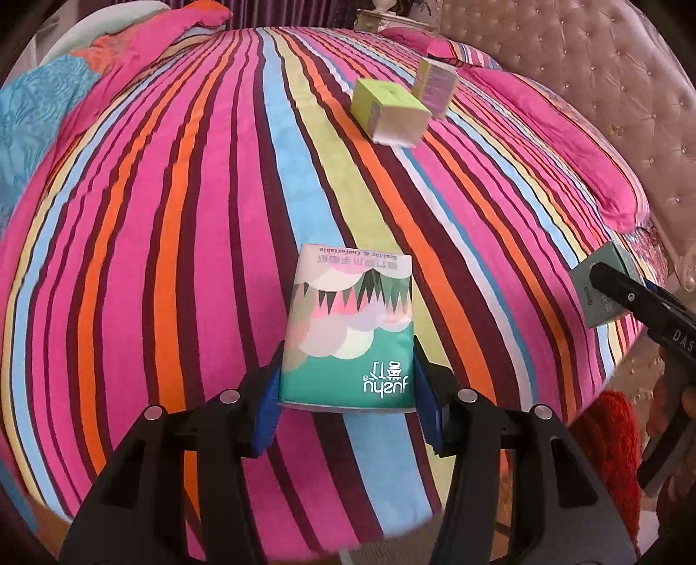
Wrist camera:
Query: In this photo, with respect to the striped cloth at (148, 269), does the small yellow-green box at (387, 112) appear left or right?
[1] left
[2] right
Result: 2
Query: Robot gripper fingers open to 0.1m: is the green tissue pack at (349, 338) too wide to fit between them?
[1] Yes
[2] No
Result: 2
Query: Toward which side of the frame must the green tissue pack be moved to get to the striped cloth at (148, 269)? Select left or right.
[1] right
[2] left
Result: 2
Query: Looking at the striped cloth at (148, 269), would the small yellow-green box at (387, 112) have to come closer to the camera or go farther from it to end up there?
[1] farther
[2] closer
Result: 2
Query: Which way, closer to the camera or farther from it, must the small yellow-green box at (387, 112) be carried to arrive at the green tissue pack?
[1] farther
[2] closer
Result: 2
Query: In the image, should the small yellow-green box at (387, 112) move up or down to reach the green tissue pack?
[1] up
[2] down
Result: 2
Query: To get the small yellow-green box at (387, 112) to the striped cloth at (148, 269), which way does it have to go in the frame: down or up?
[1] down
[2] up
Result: 1
